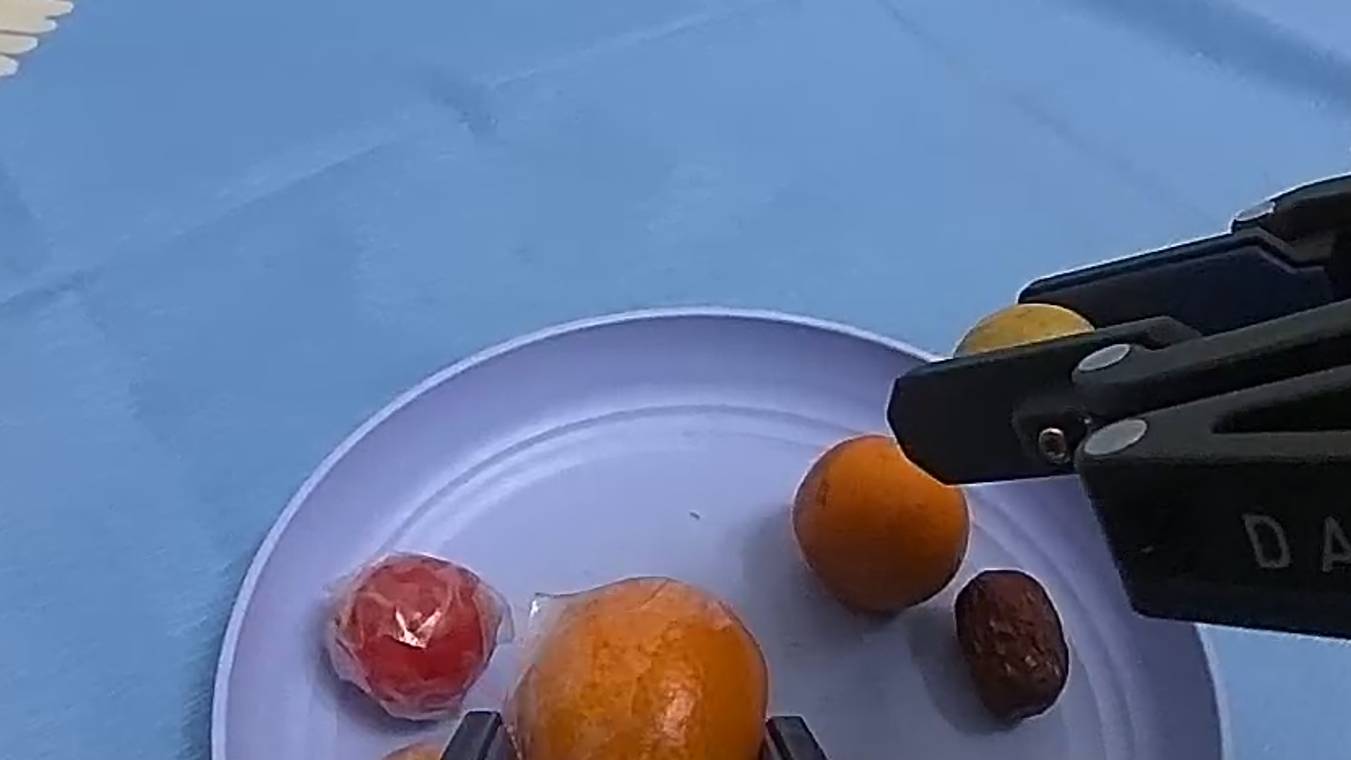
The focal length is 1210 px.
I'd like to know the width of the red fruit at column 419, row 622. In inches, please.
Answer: 1.2 inches
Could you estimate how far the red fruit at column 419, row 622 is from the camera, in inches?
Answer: 9.1 inches
